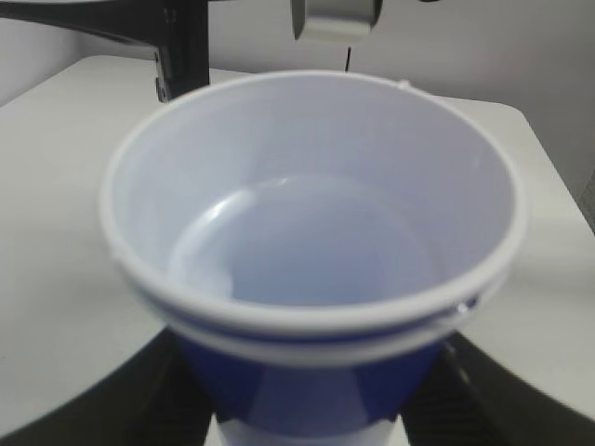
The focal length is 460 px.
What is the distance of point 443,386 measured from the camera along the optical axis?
0.271 feet

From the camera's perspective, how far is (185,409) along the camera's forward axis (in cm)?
8.8

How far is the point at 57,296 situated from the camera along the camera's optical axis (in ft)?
0.93

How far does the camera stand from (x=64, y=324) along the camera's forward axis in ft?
0.87

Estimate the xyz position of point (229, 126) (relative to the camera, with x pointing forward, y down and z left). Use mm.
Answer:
(103, -18, 15)

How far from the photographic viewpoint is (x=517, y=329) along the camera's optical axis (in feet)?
0.94

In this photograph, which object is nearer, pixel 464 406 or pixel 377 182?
pixel 464 406

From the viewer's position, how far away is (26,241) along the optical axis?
32.4cm

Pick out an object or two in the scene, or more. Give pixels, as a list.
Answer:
- cup (307, 214)

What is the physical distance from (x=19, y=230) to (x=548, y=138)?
62.1cm

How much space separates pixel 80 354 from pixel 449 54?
0.53 meters

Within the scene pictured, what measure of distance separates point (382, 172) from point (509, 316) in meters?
0.23

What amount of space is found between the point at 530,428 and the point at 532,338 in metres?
0.25

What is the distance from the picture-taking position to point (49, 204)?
14.11 inches

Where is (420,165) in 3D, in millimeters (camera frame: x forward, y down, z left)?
(105, -10, -28)

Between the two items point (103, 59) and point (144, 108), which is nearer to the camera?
point (144, 108)

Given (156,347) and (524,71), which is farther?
(524,71)

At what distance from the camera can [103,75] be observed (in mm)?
577
